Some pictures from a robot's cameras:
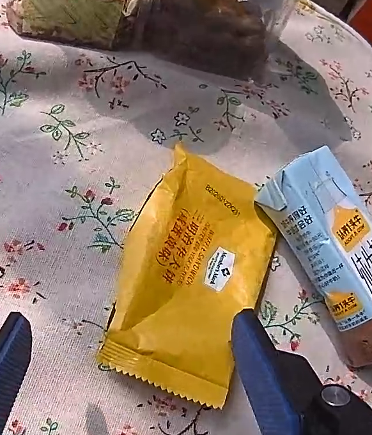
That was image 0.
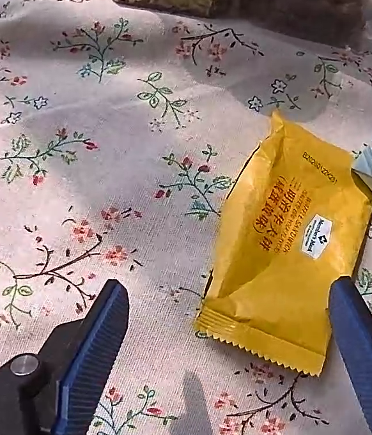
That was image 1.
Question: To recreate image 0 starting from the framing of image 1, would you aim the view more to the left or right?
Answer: right

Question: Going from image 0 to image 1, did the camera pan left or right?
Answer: left

